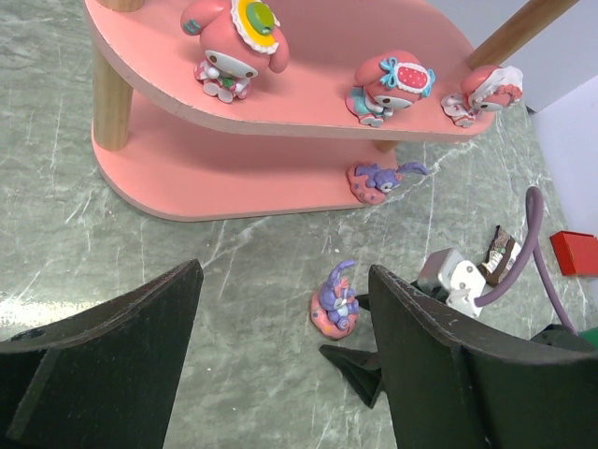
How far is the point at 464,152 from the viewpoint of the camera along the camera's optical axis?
687 mm

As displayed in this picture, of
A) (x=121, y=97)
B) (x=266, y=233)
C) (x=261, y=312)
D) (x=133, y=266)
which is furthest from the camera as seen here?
(x=266, y=233)

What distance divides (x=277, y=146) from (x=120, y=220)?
19.9cm

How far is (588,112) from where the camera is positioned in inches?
31.56

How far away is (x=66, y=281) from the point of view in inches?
12.78

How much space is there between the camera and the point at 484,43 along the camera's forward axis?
14.99 inches

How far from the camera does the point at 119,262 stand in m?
0.350

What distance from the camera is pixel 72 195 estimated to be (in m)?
0.352

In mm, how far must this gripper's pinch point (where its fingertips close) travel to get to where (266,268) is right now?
271

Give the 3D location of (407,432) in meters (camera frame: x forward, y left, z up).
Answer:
(0.095, -0.029, -0.054)

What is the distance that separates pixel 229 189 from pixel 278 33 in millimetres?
220

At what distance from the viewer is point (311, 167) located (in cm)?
46.2

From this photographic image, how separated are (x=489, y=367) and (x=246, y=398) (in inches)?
13.63

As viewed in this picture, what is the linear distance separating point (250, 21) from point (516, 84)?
9.29 inches

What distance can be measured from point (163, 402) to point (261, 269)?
0.304 m

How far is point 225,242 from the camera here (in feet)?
1.333

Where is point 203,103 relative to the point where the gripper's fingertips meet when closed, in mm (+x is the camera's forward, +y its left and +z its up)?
(72, 51, 93)

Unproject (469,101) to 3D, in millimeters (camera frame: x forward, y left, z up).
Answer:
(318, -151, 110)

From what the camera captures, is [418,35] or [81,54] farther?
[81,54]

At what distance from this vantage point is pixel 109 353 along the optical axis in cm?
7.9

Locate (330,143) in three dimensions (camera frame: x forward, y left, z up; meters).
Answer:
(0.493, -0.044, 0.112)

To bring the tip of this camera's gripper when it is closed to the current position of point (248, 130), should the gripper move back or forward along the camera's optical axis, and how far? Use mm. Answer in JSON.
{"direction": "forward", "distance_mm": 94}

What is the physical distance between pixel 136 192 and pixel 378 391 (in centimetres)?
30.8

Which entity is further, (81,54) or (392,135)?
(81,54)

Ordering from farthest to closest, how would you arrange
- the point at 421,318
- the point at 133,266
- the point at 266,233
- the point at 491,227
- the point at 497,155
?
the point at 497,155 > the point at 491,227 > the point at 266,233 > the point at 133,266 > the point at 421,318

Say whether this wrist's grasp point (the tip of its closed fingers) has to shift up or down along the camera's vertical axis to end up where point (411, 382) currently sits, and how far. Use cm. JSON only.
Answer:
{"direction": "down", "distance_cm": 2.2}

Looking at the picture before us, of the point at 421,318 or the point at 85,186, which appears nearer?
the point at 421,318
